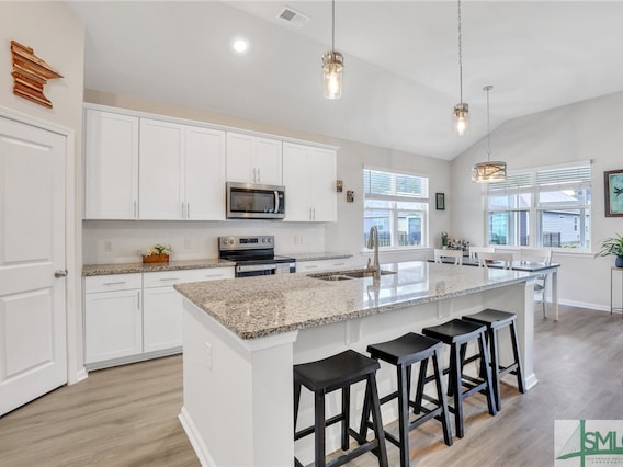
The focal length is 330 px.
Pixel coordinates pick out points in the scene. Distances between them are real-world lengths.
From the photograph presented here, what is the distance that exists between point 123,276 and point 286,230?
2221 mm

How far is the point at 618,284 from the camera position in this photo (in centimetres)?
492

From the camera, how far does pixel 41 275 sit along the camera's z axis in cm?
260

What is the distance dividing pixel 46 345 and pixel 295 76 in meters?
3.61

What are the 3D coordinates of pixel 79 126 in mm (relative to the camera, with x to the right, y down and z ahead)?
(-1975, -912, 2876)

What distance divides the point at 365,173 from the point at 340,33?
2.57 m

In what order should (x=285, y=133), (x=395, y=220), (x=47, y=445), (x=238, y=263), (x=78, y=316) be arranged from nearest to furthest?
(x=47, y=445)
(x=78, y=316)
(x=238, y=263)
(x=285, y=133)
(x=395, y=220)

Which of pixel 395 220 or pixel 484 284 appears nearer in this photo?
pixel 484 284

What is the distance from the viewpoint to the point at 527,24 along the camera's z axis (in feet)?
11.2

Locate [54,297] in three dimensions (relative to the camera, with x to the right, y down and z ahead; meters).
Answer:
(-2.06, 0.51, 2.70)

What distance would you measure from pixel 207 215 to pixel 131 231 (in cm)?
83

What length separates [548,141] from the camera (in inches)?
221

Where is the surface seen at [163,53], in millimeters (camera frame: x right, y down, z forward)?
(-1465, -1793, 3343)

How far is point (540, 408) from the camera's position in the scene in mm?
2373

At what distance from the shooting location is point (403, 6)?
3080 millimetres

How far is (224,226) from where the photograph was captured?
4.26 meters

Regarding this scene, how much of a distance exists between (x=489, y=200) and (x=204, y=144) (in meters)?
5.48

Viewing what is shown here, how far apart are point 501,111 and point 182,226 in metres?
5.52

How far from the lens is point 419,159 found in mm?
6570

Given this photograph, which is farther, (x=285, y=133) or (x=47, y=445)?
(x=285, y=133)

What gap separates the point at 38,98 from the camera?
2.54 metres

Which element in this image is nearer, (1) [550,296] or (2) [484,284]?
(2) [484,284]

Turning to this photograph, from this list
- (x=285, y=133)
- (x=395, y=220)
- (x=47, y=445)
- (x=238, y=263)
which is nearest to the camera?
(x=47, y=445)
